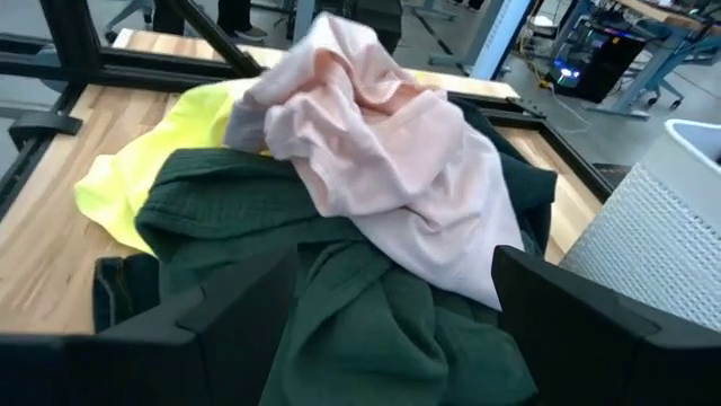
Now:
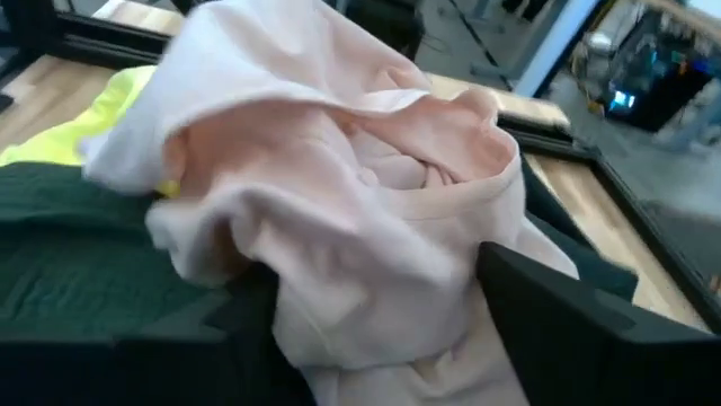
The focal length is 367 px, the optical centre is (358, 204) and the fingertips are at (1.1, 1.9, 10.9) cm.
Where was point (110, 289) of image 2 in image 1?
[266, 204]
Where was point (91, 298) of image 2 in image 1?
[257, 209]
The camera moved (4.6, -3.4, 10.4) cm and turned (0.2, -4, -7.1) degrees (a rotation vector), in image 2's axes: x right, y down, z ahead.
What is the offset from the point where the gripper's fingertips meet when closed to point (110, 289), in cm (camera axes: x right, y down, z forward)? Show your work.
Same point in image 1: (266, 204)
Lens distortion: small
Corrected for the turn = (266, 204) rotated by (-0.2, 4, 7.1) degrees = (293, 196)
Parallax in x = 293 − 110 = 183 px
Pixels from centre = 293 − 358 = -65 px
Depth = (focal length × move right − pixels from centre × move ahead) / parallax = (367 × 4.6 − (-65) × 10.4) / 183 = (1688.2 − (-676)) / 183 = 2364.2 / 183 = 12.9 cm
Right of the camera = (x − centre x) × depth / focal length = (110 − 358) × 12.9 / 367 = -8.7 cm
Down from the camera = (y − centre y) × depth / focal length = (289 − 204) × 12.9 / 367 = 3.0 cm
From the fingertips = (right, down, depth) − fingertips = (-8.7, 3.0, 12.9) − (1.1, 1.9, 10.9) = (-9.8, 1.1, 2.0) cm
Between the fingers? no
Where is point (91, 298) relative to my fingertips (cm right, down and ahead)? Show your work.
Same point in image 1: (257, 209)
Lens distortion: small
Corrected for the turn = (257, 209) rotated by (-0.2, 4, 7.1) degrees = (284, 199)
Parallax in x = 284 − 91 = 193 px
Pixels from centre = 284 − 358 = -74 px
Depth = (focal length × move right − pixels from centre × move ahead) / parallax = (367 × 4.6 − (-74) × 10.4) / 193 = (1688.2 − (-769.6)) / 193 = 2457.8 / 193 = 12.7 cm
Right of the camera = (x − centre x) × depth / focal length = (91 − 358) × 12.7 / 367 = -9.2 cm
Down from the camera = (y − centre y) × depth / focal length = (298 − 204) × 12.7 / 367 = 3.3 cm
From the fingertips = (right, down, depth) − fingertips = (-9.2, 3.3, 12.7) − (1.1, 1.9, 10.9) = (-10.3, 1.4, 1.8) cm
Between the fingers? no
